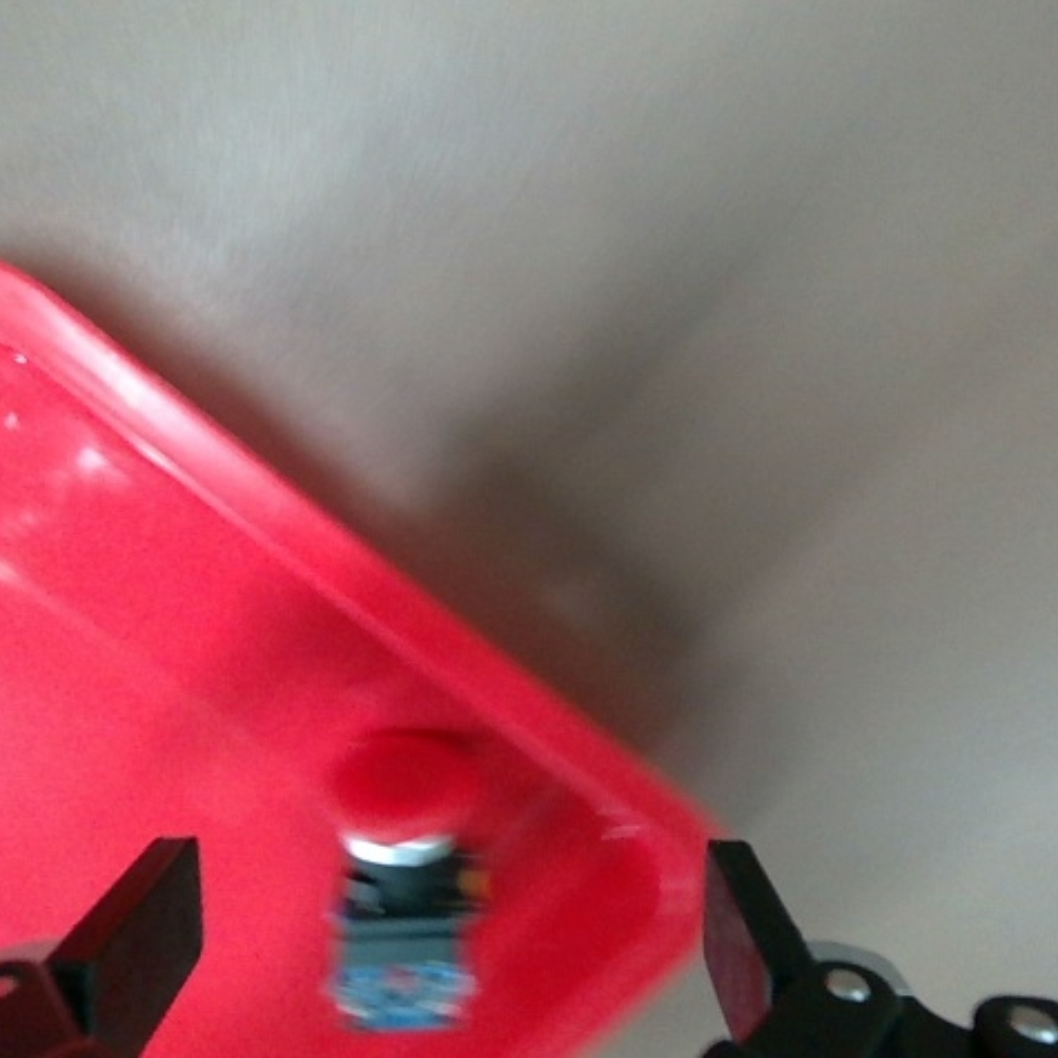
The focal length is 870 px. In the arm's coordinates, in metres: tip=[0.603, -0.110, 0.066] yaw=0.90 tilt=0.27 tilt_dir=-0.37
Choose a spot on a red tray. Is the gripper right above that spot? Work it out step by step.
Red tray: at (85, 635)
Going straight down, the gripper lands at: (449, 672)
Gap right in the picture: about -0.092 m
Gap up in the picture: about 0.016 m
Picture right, in the arm's axes = (cos(yaw), sin(yaw)) = (cos(0.90), sin(0.90)) = (0.622, 0.783)
Picture up, in the arm's axes = (-sin(yaw), cos(yaw)) = (-0.783, 0.622)
Move = gap right * picture right + gap up * picture up = -0.092 * (0.622, 0.783) + 0.016 * (-0.783, 0.622) = (-0.070, -0.062) m
Goal = tip + move = (0.603, -0.110) + (-0.070, -0.062) = (0.533, -0.172) m
Distance to move = sqrt((-0.070)^2 + (-0.062)^2) = 0.094 m
Lined up (within 0.02 m)? 0.094 >= 0.02, so no
